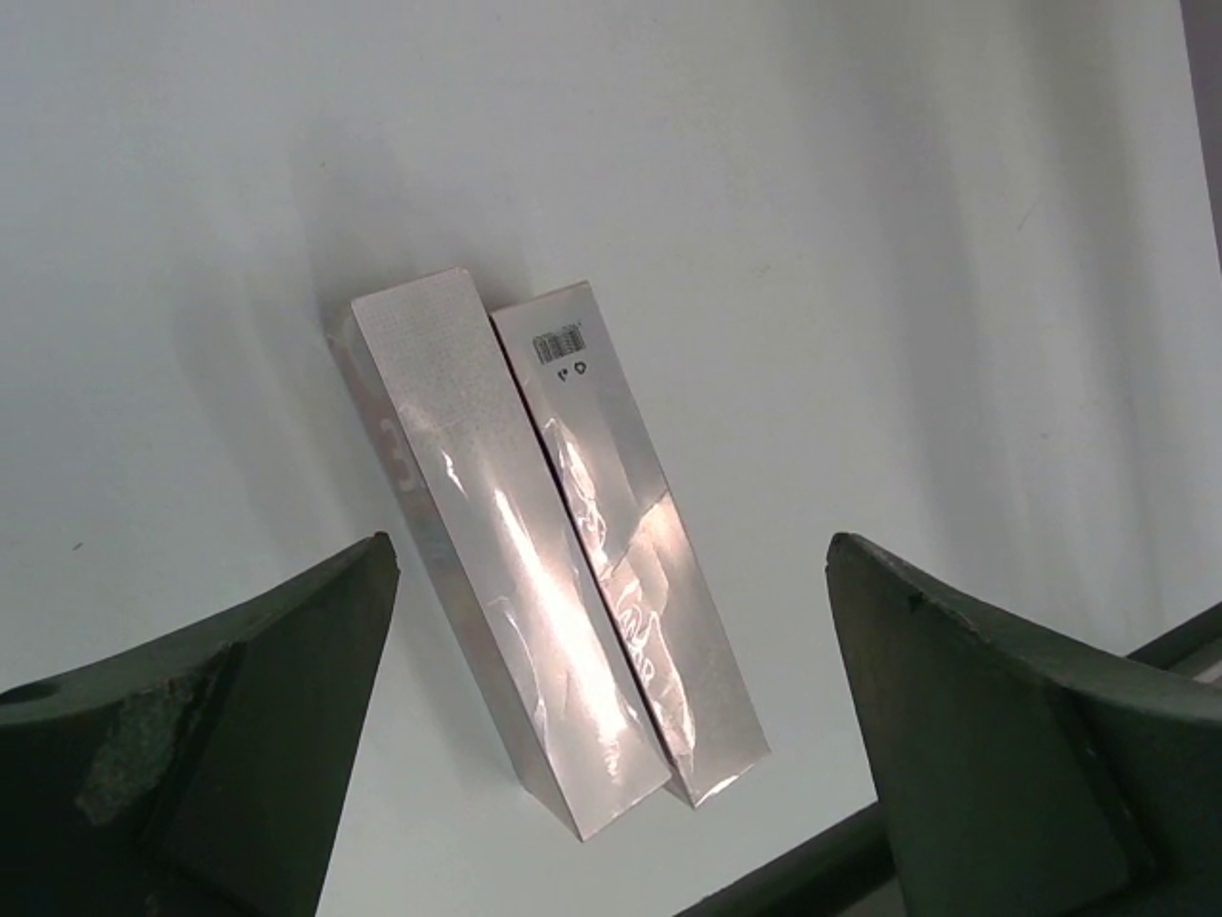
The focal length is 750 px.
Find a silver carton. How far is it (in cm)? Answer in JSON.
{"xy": [413, 344], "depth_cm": 23.7}
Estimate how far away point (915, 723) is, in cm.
10.7
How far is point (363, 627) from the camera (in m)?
0.131
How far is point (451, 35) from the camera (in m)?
0.306
